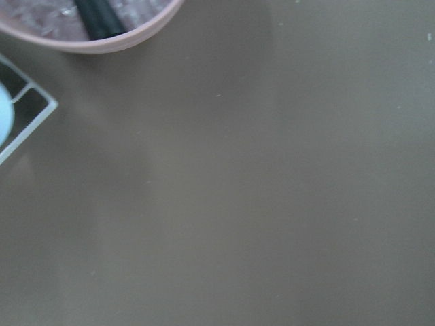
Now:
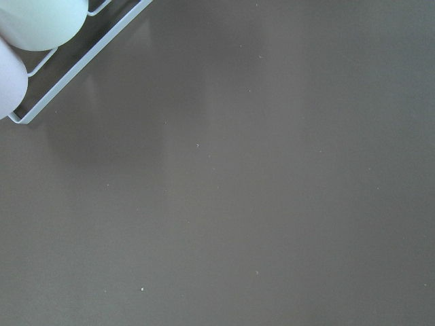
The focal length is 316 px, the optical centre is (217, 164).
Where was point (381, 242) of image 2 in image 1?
out of view
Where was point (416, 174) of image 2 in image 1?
[297, 290]
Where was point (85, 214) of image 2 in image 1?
out of view
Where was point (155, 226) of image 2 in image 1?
out of view
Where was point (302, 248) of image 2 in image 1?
out of view
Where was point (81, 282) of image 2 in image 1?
out of view
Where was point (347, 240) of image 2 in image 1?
out of view
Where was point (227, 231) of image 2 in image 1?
out of view
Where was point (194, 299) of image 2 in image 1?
out of view
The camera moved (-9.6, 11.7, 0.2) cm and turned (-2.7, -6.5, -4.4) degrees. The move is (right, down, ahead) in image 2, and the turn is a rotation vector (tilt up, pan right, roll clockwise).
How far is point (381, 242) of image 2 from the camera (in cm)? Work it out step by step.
In image 1: out of view, so can't triangulate
Estimated depth ≈ 33.7 cm
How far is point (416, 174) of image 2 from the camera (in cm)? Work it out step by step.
In image 1: (297, 290)
Lens distortion: small
Without the rotation = (297, 290) rotated by (2.7, 6.5, 4.4) degrees = (325, 284)
Parallax in y = 284 - 174 = 110 px
Pixels from centre = 284 - 164 = 120 px
Depth = (focal length · move down - pixels from centre · move ahead) / parallax = (316 · 11.7 - 120 · 0.2) / 110 = (3697.2 - 24) / 110 = 3673.2 / 110 = 33.4 cm
